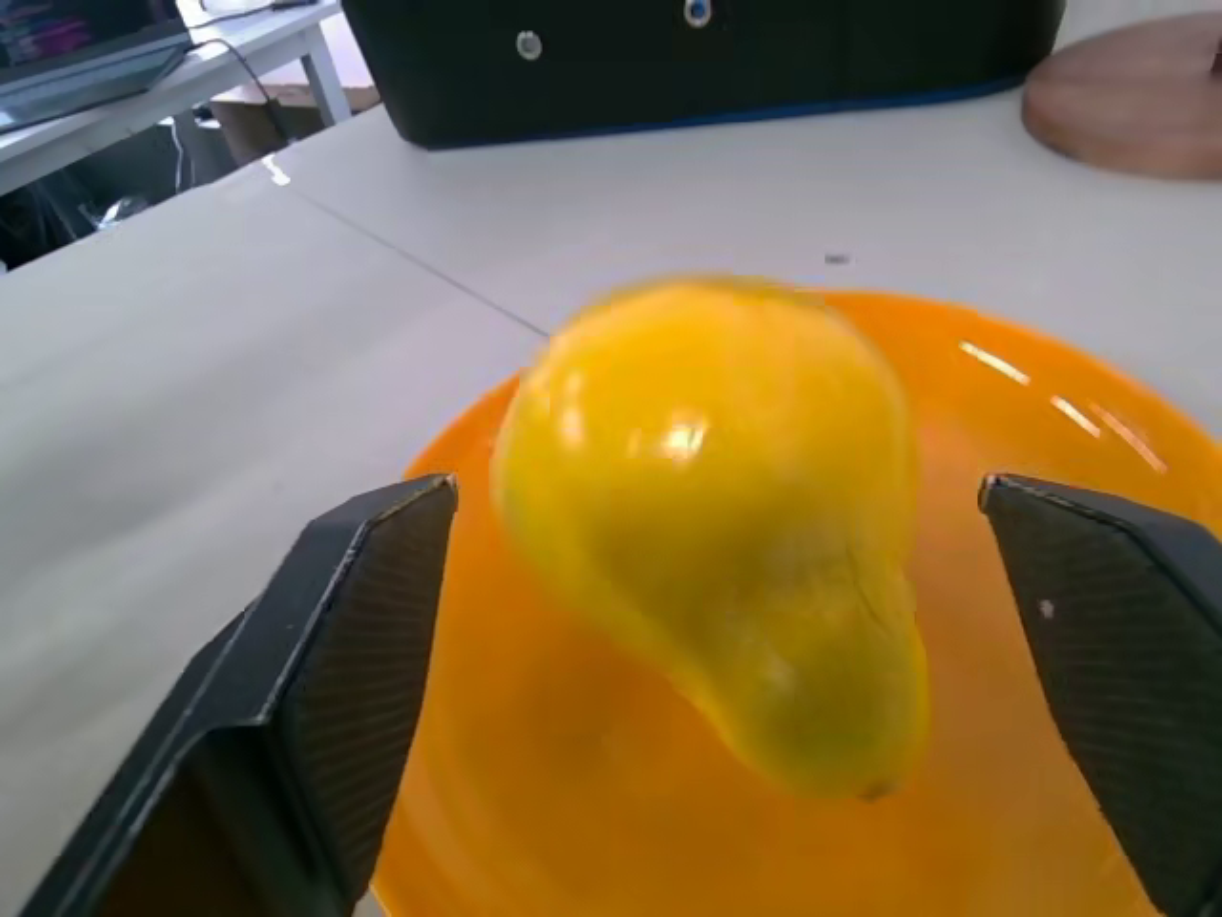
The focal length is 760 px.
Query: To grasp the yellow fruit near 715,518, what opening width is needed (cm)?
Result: Best guess: 8.0 cm.
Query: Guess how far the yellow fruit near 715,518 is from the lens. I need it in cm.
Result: Roughly 10.6 cm from the viewpoint.
